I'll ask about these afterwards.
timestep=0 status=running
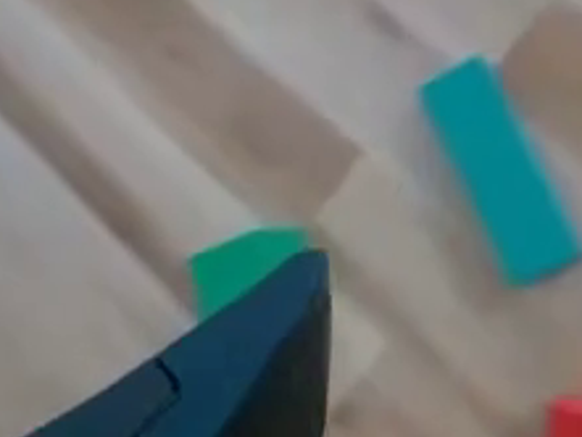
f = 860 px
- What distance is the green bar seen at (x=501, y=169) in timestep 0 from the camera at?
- About 26.7 cm.
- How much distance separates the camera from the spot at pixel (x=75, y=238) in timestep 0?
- About 35.0 cm.
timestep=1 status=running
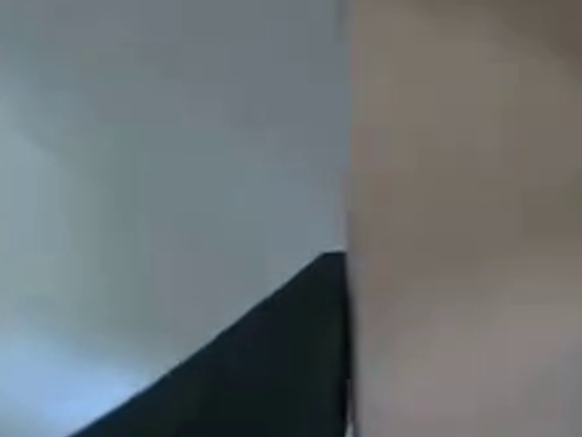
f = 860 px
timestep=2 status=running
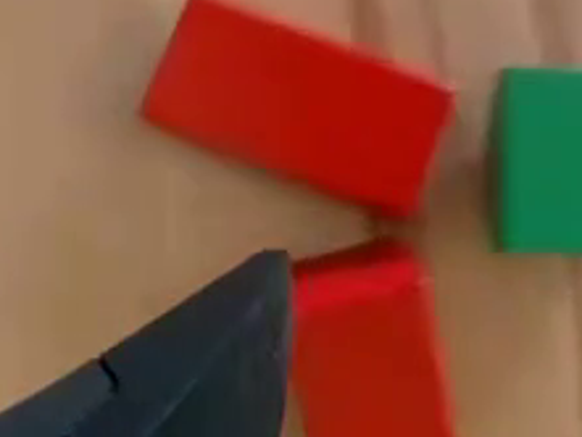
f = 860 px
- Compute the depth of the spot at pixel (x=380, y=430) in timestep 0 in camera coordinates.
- About 29.4 cm.
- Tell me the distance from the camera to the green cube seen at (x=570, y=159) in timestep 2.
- About 16.8 cm.
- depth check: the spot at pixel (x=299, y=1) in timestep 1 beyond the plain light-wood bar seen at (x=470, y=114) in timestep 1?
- Yes.
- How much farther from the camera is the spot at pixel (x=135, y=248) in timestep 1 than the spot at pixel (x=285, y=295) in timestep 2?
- 7.4 cm.
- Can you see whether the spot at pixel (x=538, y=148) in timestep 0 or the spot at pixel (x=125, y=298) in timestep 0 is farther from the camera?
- The spot at pixel (x=125, y=298) in timestep 0.
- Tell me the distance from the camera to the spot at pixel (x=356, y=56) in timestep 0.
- About 30.4 cm.
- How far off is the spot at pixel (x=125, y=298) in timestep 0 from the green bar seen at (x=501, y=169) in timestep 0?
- About 15.4 cm.
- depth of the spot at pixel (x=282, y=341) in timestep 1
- About 8.1 cm.
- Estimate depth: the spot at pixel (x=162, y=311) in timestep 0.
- About 33.2 cm.
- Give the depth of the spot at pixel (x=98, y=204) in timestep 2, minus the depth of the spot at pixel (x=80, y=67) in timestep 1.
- 3.8 cm.
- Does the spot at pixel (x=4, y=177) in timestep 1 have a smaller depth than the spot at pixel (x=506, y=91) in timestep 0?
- Yes.
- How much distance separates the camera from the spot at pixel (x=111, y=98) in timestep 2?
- About 19.1 cm.
